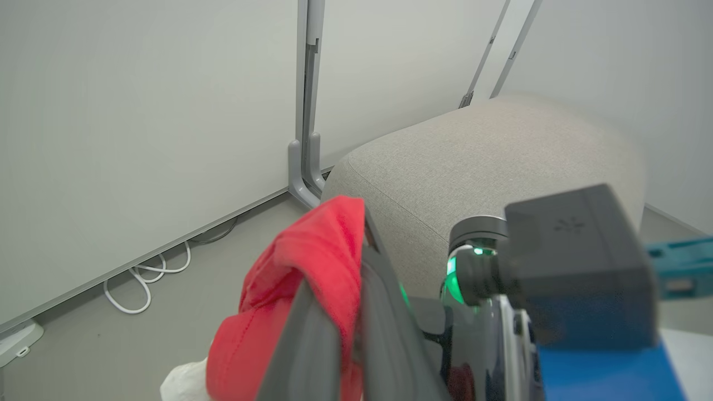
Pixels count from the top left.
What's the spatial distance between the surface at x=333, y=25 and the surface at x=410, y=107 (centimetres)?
Looks like 56.8 cm.

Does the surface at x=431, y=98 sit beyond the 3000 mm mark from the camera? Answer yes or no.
no

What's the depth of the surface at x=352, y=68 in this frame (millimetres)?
Its depth is about 783 mm.

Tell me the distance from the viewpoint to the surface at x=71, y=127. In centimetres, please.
The depth is 40.3 cm.

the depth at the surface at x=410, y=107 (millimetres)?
The surface at x=410, y=107 sits about 1144 mm away.

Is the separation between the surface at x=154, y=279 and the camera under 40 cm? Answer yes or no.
no

